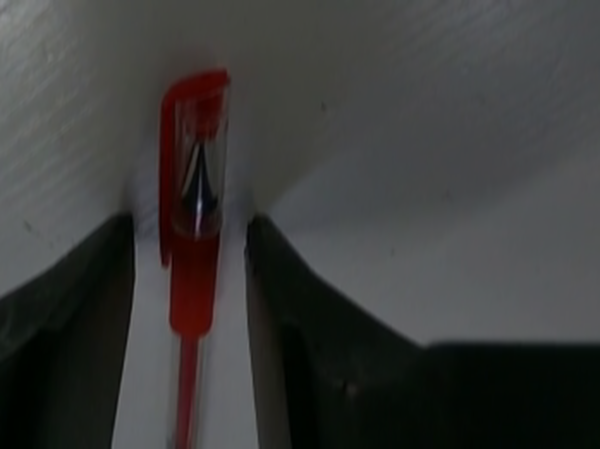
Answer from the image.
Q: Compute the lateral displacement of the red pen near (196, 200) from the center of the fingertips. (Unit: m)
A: 0.002m right.
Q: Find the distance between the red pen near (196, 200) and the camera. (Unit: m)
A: Roughly 0.139m.
